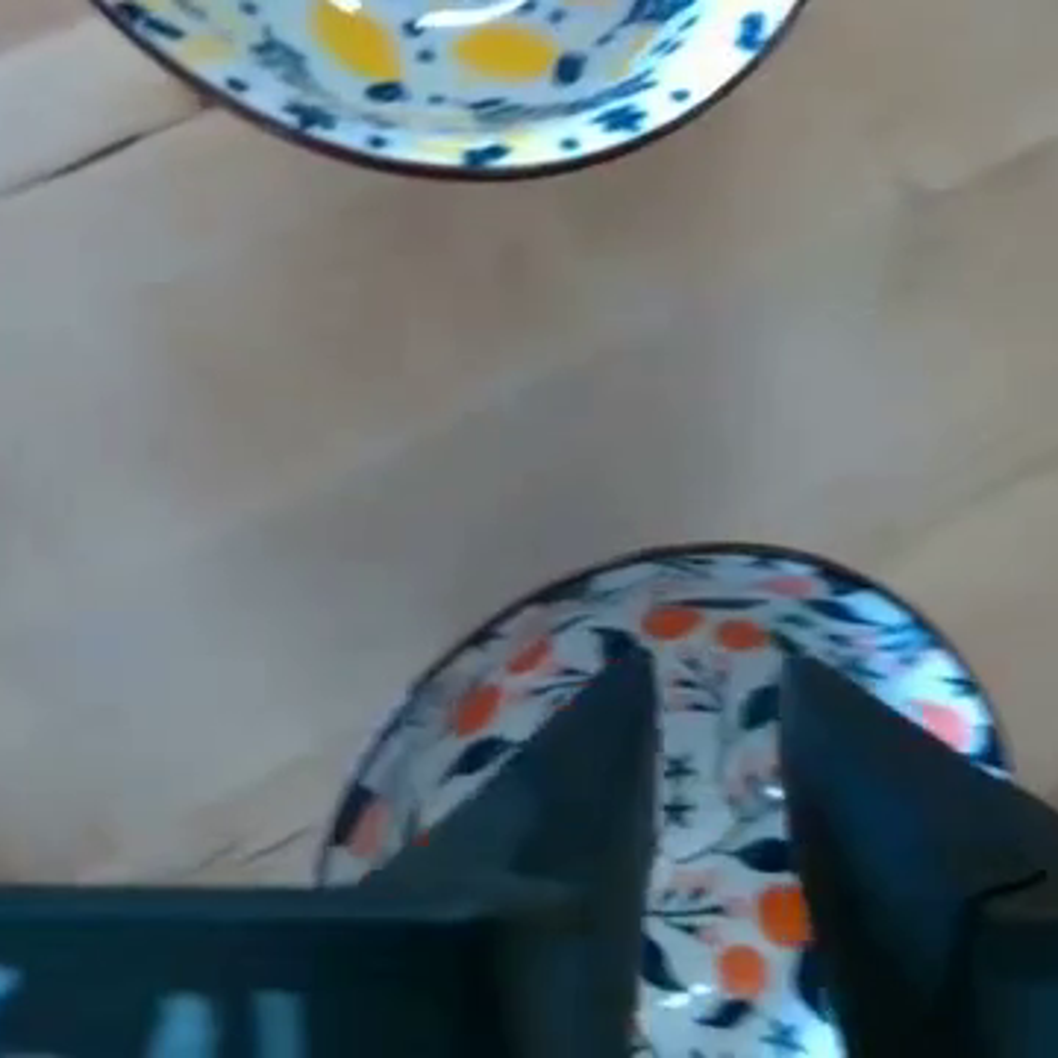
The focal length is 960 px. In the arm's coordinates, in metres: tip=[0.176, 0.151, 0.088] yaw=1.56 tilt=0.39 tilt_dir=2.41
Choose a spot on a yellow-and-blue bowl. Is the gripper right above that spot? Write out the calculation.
Yellow-and-blue bowl: pixel (486, 89)
Spot straight below the gripper: (631, 636)
Offset right in the image: about -0.020 m
Offset up in the image: about 0.100 m
Image right, in the arm's axes = (cos(yaw), sin(yaw)) = (cos(1.56), sin(1.56)) = (0.011, 1.000)
Image up, in the arm's axes = (-sin(yaw), cos(yaw)) = (-1.000, 0.011)
Move = offset right * image right + offset up * image up = -0.020 * (0.011, 1.000) + 0.100 * (-1.000, 0.011) = (-0.100, -0.019) m
Goal = tip + move = (0.176, 0.151) + (-0.100, -0.019) = (0.076, 0.132) m
Length of the move = sqrt((-0.100)^2 + (-0.019)^2) = 0.102 m
Lined up (within 0.02 m)? 0.102 >= 0.02, so no
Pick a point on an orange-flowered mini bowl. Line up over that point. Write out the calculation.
Orange-flowered mini bowl: pixel (715, 603)
Spot straight below the gripper: (631, 636)
Offset right in the image: about 0.013 m
Offset up in the image: about 0.005 m
Image right, in the arm's axes = (cos(yaw), sin(yaw)) = (cos(1.56), sin(1.56)) = (0.011, 1.000)
Image up, in the arm's axes = (-sin(yaw), cos(yaw)) = (-1.000, 0.011)
Move = offset right * image right + offset up * image up = 0.013 * (0.011, 1.000) + 0.005 * (-1.000, 0.011) = (-0.005, 0.013) m
Goal = tip + move = (0.176, 0.151) + (-0.005, 0.013) = (0.171, 0.164) m
Length of the move = sqrt((-0.005)^2 + 0.013^2) = 0.014 m
Lined up before the move (within 0.02 m)? 0.014 < 0.02, so yes
